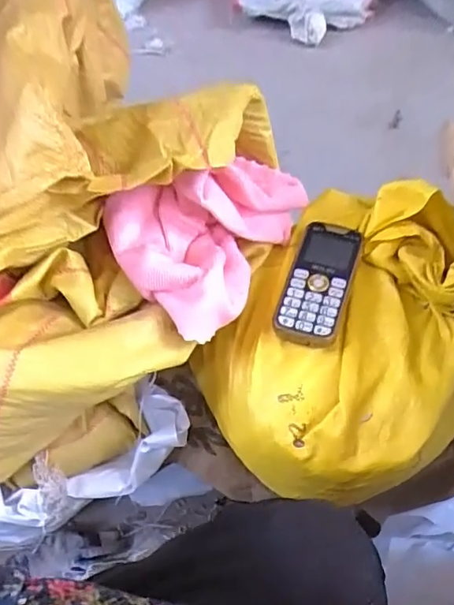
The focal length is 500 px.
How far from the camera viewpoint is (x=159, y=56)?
2.025 metres

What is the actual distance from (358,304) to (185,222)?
0.173 m

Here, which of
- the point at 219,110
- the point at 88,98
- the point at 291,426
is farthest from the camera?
the point at 88,98

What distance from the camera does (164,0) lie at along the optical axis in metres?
2.007

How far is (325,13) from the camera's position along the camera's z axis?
2.107m

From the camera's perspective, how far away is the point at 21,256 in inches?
18.06

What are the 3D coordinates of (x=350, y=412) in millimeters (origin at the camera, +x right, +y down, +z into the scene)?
(110, 98, 425)

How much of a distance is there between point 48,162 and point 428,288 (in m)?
0.325

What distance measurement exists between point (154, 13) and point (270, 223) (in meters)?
1.632

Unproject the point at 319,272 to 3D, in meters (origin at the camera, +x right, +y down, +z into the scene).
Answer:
(0.090, -0.020, 0.488)

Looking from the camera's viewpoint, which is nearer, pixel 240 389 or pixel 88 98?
pixel 240 389

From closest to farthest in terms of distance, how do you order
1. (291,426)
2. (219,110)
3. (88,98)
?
1. (291,426)
2. (219,110)
3. (88,98)

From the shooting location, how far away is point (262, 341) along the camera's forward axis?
1.552ft

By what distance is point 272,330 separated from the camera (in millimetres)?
474

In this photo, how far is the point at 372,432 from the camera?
418 mm

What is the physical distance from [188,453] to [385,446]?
22.5cm

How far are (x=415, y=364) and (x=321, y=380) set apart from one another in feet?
0.299

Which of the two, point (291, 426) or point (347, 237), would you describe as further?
point (347, 237)

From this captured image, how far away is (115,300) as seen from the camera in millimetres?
482

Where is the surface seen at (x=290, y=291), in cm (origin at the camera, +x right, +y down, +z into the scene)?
(6.1, -0.2, 47.6)

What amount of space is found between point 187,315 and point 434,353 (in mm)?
231

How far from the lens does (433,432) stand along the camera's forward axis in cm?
41.9

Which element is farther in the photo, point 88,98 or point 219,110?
point 88,98
